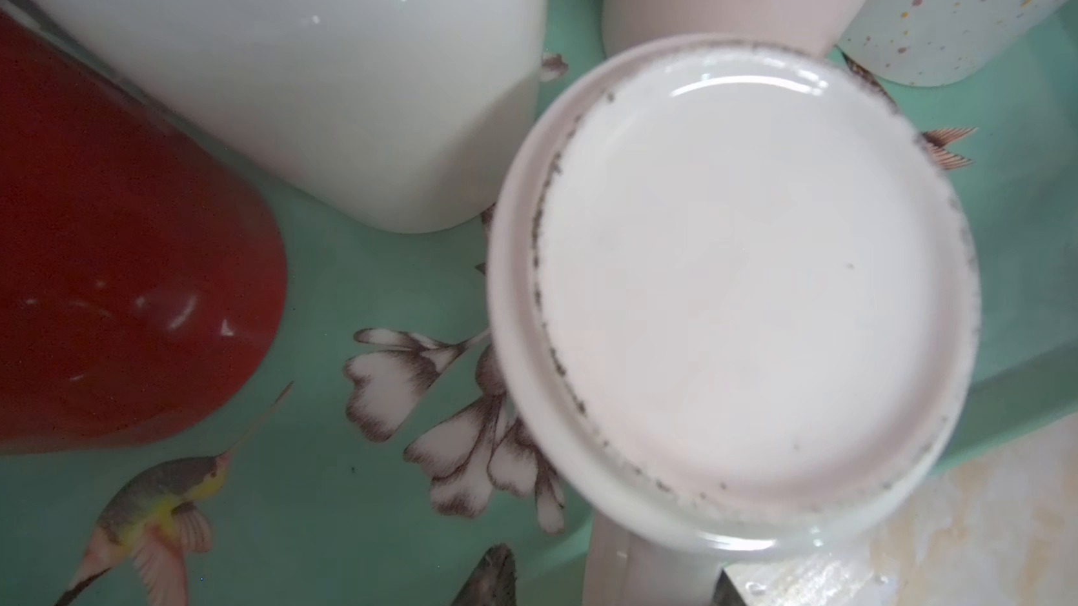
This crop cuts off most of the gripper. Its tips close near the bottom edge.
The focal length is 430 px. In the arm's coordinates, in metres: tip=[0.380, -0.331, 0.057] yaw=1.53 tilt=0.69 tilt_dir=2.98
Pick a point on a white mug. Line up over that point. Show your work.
White mug: at (656, 196)
Where the gripper would land: (578, 534)
Error right in the picture: about 0.006 m
Error up in the picture: about 0.061 m
Picture right, in the arm's axes = (cos(yaw), sin(yaw)) = (cos(1.53), sin(1.53)) = (0.041, 0.999)
Picture up, in the arm's axes = (-sin(yaw), cos(yaw)) = (-0.999, 0.041)
Move = error right * picture right + error up * picture up = 0.006 * (0.041, 0.999) + 0.061 * (-0.999, 0.041) = (-0.061, 0.008) m
Target = tip + move = (0.380, -0.331) + (-0.061, 0.008) = (0.319, -0.323) m
Distance to move = sqrt((-0.061)^2 + 0.008^2) = 0.062 m
Lined up to begin with (within 0.02 m)? 0.062 >= 0.02, so no
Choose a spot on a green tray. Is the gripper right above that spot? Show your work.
Green tray: at (324, 583)
Where the gripper would land: (578, 534)
Error right in the picture: about -0.074 m
Error up in the picture: about -0.011 m
Picture right, in the arm's axes = (cos(yaw), sin(yaw)) = (cos(1.53), sin(1.53)) = (0.041, 0.999)
Picture up, in the arm's axes = (-sin(yaw), cos(yaw)) = (-0.999, 0.041)
Move = error right * picture right + error up * picture up = -0.074 * (0.041, 0.999) + (-0.011) * (-0.999, 0.041) = (0.008, -0.074) m
Target = tip + move = (0.380, -0.331) + (0.008, -0.074) = (0.388, -0.405) m
Distance to move = sqrt(0.008^2 + (-0.074)^2) = 0.074 m
Lined up (within 0.02 m)? 0.074 >= 0.02, so no
